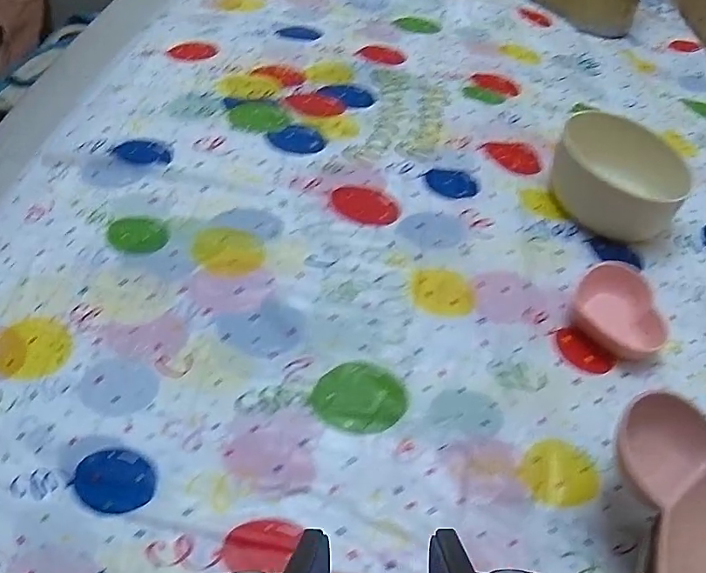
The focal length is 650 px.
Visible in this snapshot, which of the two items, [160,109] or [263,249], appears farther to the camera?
[160,109]

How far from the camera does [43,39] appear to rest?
44.55 inches

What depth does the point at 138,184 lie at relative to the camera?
45.9cm

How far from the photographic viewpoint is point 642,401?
30.6 cm

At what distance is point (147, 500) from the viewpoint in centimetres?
29.9

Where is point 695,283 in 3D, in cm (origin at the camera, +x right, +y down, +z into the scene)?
(26.6, -1.0, 46.0)

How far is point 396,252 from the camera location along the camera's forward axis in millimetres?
435

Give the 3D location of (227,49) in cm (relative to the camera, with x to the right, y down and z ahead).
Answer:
(-12.3, -23.7, 60.7)

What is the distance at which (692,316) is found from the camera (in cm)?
43.4

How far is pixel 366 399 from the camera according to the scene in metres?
0.352

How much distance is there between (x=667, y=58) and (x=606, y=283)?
0.486 meters

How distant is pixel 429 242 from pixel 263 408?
0.171 m

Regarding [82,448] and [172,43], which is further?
[172,43]

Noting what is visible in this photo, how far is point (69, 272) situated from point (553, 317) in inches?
12.41

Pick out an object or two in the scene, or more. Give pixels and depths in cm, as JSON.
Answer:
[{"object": "balloon tablecloth", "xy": [299, 331], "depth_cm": 38.0}]

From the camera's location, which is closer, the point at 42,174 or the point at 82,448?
the point at 82,448

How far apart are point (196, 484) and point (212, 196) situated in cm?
22.0

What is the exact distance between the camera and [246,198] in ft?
1.498
